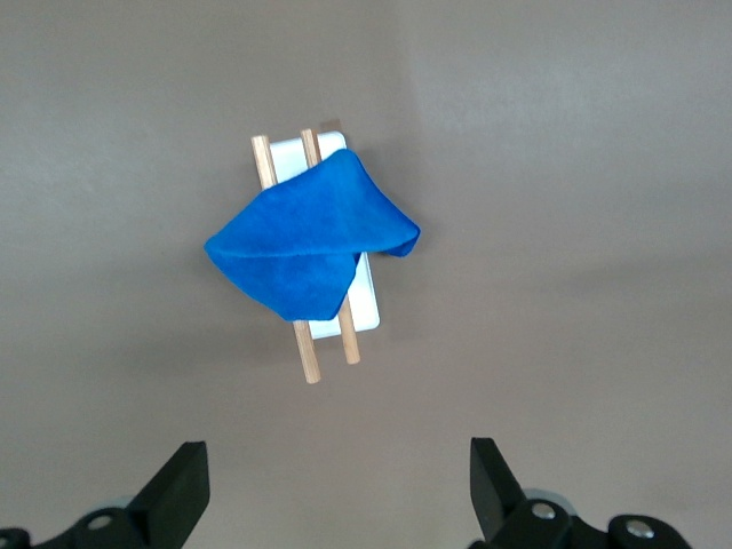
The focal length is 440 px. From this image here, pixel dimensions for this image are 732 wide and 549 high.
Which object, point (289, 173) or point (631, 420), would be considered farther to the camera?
point (631, 420)

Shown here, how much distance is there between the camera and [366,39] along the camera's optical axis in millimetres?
484

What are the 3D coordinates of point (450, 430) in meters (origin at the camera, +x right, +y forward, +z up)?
(0.110, 0.602, -0.206)

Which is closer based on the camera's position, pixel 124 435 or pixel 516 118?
pixel 516 118

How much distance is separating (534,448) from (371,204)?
1.349 ft

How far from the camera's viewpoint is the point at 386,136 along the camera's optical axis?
0.51 m

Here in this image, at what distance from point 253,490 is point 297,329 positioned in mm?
326

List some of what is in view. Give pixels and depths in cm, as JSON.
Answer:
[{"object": "rack", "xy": [305, 349], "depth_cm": 43.6}, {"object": "towel", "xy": [308, 240], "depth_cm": 40.5}]

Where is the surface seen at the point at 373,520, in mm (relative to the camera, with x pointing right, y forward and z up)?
(6, 636, -348)

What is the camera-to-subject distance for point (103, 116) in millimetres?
499

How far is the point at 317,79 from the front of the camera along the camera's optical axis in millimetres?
493

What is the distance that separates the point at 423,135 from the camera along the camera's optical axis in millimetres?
510

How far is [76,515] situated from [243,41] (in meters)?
0.67

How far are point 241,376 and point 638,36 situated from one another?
2.029 ft

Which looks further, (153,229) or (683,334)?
(683,334)

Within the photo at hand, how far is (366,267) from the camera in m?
0.54

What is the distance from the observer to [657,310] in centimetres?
56.4

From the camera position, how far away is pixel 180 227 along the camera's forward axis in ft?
1.74
